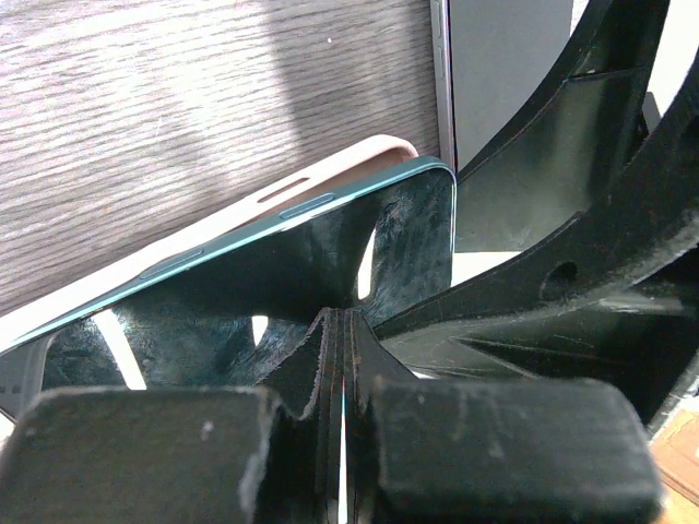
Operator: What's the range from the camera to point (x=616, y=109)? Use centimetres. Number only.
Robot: 12.1
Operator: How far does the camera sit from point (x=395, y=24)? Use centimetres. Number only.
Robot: 14.4
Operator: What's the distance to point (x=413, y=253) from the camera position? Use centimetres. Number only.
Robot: 15.8
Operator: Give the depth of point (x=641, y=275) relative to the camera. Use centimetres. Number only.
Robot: 6.8
